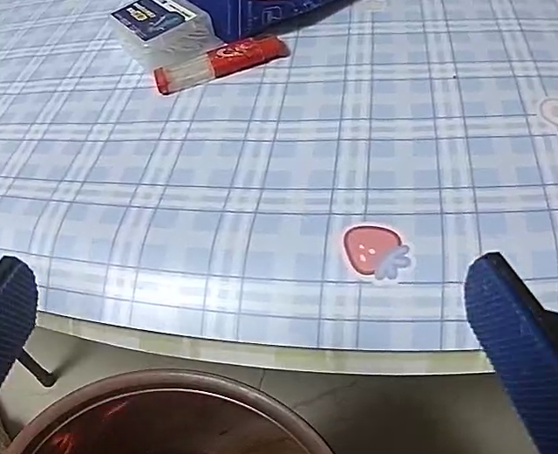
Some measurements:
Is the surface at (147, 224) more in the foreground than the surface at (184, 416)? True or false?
True

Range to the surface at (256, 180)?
0.269 meters

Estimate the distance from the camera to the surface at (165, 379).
0.373 meters

